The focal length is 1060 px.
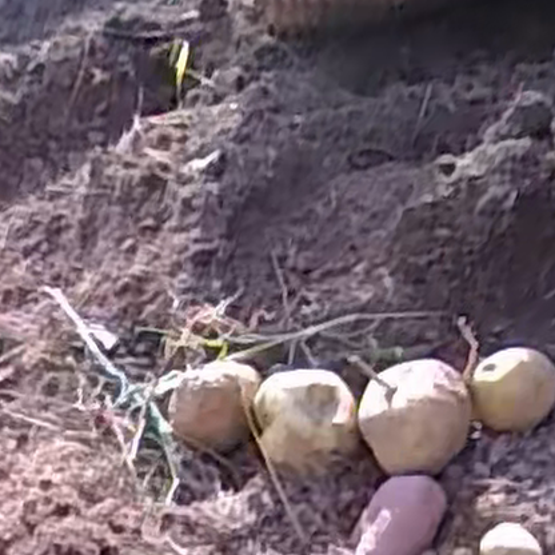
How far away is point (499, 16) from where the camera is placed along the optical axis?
103.0cm

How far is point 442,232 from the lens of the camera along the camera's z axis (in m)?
0.69

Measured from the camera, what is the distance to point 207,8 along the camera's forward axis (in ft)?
3.77

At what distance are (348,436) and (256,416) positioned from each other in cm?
5.5

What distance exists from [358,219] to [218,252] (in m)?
0.10

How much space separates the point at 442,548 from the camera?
0.55 m

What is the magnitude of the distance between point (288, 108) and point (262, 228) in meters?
0.15

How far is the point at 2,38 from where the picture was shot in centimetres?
125.9

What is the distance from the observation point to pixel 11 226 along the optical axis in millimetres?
911

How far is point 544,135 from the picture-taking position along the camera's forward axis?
2.344 feet

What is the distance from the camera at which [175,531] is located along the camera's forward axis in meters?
0.54

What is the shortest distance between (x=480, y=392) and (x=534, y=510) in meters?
0.08

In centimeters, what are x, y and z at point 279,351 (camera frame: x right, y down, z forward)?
(0.1, 4.7, 66.6)

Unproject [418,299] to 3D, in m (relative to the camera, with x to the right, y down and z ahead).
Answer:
(0.086, 0.015, 0.669)

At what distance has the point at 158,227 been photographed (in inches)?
30.28

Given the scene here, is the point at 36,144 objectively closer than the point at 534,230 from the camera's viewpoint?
No

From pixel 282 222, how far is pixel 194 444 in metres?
0.21

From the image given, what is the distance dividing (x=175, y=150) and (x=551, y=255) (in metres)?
0.33

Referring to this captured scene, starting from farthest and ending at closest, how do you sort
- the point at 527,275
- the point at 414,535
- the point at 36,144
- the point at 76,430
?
the point at 36,144 → the point at 527,275 → the point at 76,430 → the point at 414,535

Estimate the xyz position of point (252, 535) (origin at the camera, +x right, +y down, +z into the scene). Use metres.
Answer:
(-0.013, 0.139, 0.562)

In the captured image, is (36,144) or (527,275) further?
(36,144)

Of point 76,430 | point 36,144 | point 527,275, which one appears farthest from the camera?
point 36,144

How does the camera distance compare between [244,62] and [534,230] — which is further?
[244,62]
